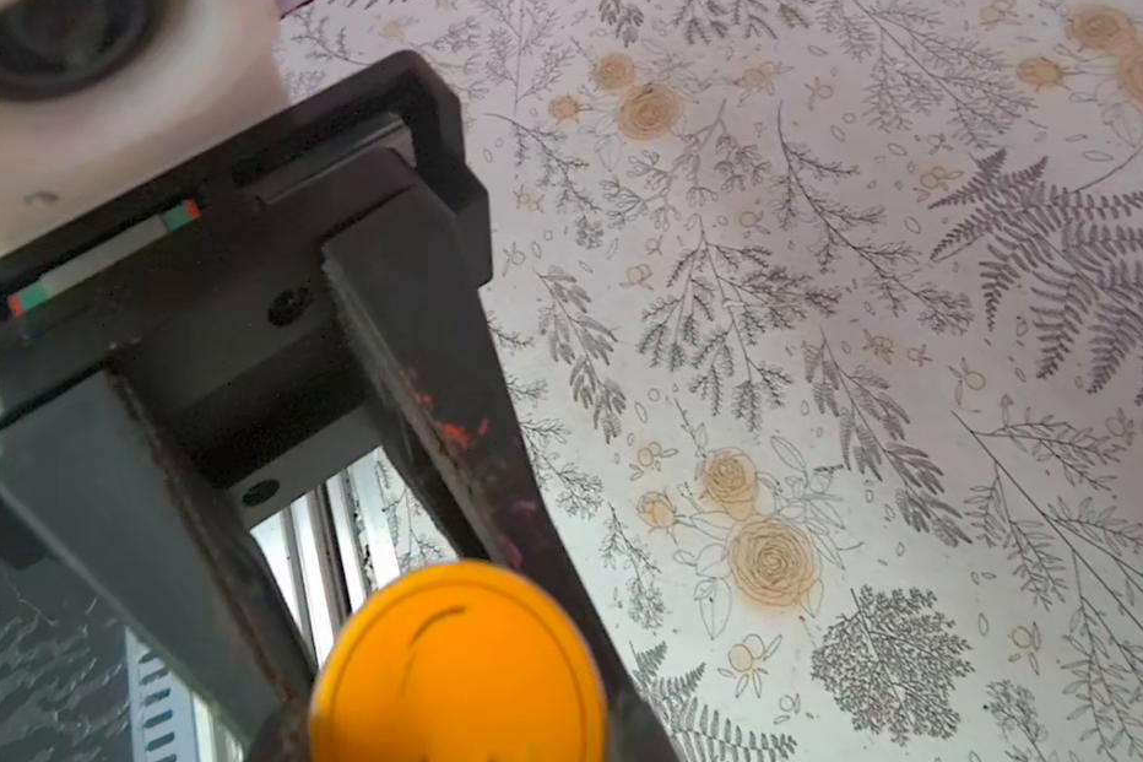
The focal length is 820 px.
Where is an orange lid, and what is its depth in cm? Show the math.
Pixel: (455, 696)
Edges: (312, 747), (603, 747)
Size in pixels = 603 - 312 = 291 px
Real size: about 3.1 cm
Distance = focal length * real size / size in pixels = 820 * 3.1 / 291 = 8.7 cm
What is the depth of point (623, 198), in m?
0.503
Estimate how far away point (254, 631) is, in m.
0.102
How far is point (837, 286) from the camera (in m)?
0.437
